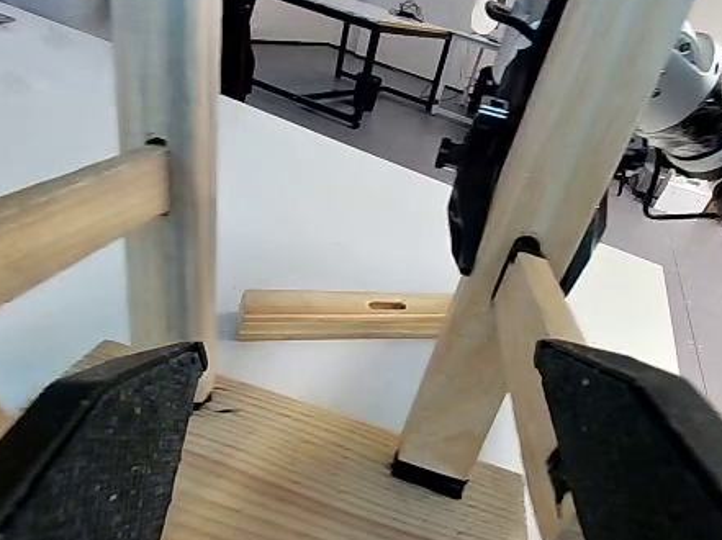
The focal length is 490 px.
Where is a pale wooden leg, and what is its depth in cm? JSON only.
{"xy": [629, 4], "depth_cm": 16.0}
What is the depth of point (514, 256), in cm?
19.3
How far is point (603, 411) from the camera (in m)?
0.074
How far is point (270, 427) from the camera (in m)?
0.248
